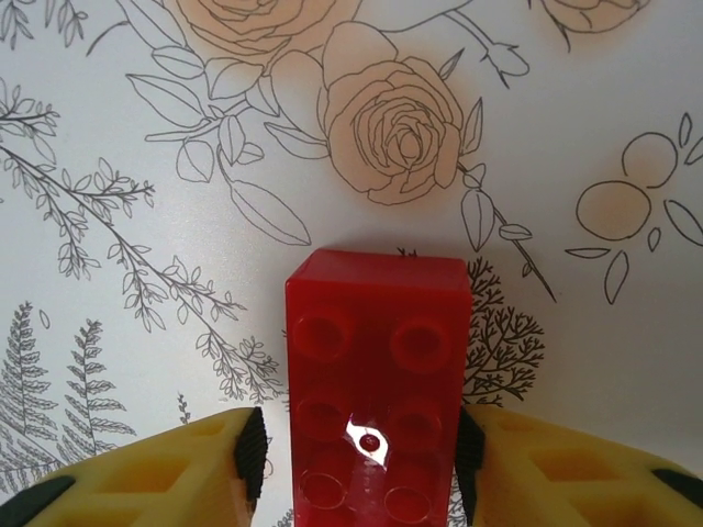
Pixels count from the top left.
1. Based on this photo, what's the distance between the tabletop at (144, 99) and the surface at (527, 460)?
9.8 cm.
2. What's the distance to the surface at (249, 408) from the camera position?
8.8 cm.
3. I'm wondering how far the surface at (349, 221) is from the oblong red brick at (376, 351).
2.8 cm.
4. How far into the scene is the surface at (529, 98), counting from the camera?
7.5 cm.
